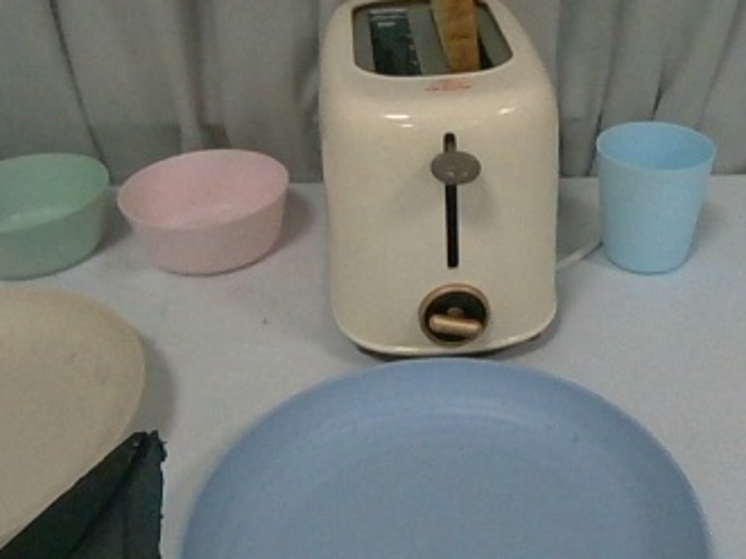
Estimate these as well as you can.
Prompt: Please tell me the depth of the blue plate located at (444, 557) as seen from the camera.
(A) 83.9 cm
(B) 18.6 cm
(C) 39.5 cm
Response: (C)

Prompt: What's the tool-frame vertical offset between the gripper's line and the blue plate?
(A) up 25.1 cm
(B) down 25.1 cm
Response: (B)

